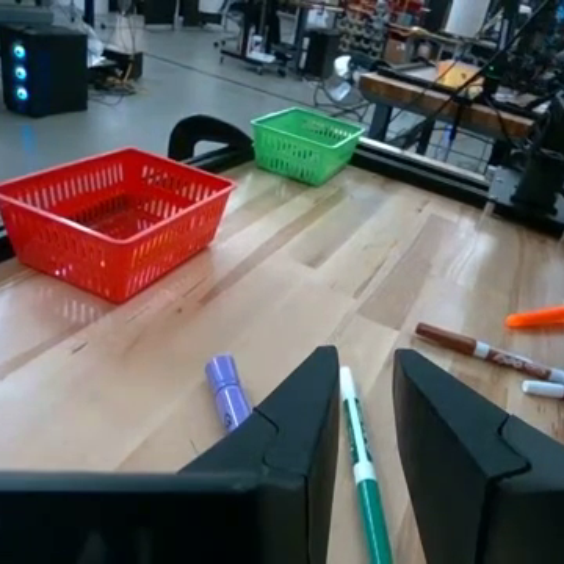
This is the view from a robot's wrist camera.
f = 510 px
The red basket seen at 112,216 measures 6.3 inches across.
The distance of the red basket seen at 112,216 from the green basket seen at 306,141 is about 10.6 inches.
